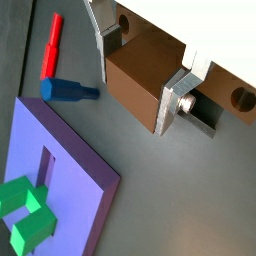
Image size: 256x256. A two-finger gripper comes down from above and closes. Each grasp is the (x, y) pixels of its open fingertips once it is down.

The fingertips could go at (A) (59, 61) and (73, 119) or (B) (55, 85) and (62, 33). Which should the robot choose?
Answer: A

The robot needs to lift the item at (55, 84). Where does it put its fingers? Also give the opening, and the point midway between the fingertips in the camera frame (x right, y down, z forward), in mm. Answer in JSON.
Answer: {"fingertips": [[65, 111], [66, 69]], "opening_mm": 44, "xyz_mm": [-83, -40, 217]}

